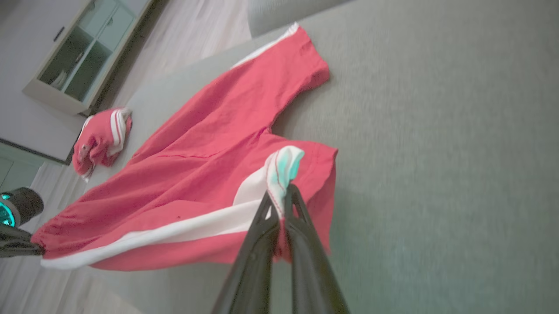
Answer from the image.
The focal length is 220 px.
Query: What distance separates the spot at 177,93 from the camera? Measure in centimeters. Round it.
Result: 44 centimeters or so.
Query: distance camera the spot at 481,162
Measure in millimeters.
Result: It's about 156 millimeters away.
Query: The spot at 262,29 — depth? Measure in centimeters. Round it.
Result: The depth is 54 centimeters.
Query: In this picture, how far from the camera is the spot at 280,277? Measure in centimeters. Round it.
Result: Around 20 centimeters.
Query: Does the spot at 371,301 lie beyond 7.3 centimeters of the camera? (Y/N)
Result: Y
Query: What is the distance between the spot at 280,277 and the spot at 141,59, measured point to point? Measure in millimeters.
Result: Roughly 2358 millimeters.
